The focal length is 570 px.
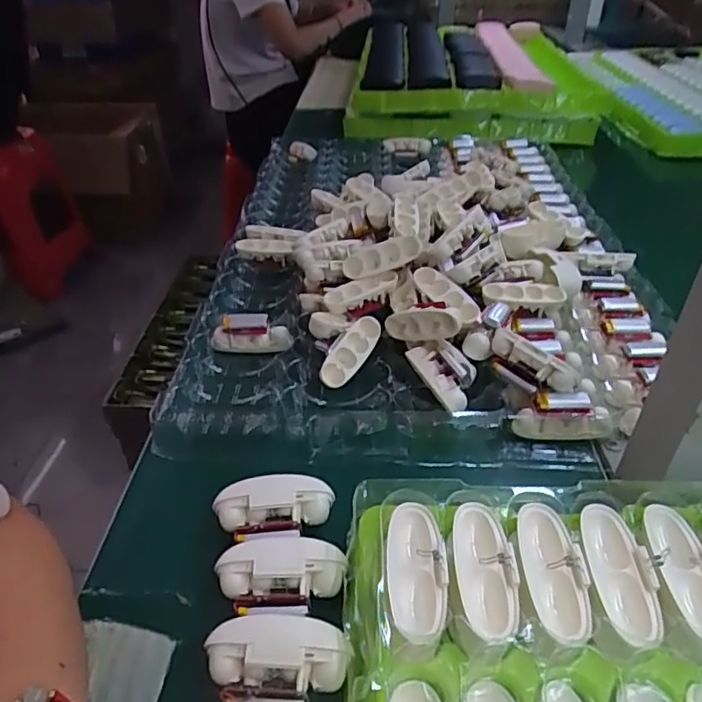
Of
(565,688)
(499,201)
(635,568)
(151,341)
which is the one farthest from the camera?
(151,341)

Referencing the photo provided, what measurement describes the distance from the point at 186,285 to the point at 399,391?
122.0 centimetres

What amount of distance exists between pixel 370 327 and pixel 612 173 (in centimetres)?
69.1

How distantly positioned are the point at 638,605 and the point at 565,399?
143 millimetres

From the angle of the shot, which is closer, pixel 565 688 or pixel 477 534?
pixel 565 688

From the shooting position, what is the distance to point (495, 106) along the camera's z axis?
2.884 feet

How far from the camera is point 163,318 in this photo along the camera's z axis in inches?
56.94

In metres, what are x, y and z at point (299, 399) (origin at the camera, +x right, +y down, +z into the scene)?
(-0.036, 0.034, 0.405)

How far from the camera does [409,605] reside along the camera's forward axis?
0.26 meters

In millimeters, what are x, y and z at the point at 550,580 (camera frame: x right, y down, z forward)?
(92, 106, 263)

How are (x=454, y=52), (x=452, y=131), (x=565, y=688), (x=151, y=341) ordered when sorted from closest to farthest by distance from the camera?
(x=565, y=688) → (x=452, y=131) → (x=454, y=52) → (x=151, y=341)

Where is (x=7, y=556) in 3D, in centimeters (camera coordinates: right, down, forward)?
(-16.1, 9.6, 26.8)

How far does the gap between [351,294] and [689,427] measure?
248mm

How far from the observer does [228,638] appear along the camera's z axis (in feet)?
0.84

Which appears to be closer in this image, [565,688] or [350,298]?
[565,688]

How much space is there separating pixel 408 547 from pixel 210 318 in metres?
0.27

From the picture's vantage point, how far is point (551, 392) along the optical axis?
37.5 cm

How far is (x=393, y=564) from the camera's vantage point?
10.43 inches

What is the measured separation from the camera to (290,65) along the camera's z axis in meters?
1.75

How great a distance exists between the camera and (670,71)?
1.21m

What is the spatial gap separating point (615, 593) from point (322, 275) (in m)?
0.31

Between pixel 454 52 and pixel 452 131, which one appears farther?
pixel 454 52

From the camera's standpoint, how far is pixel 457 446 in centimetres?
35.5
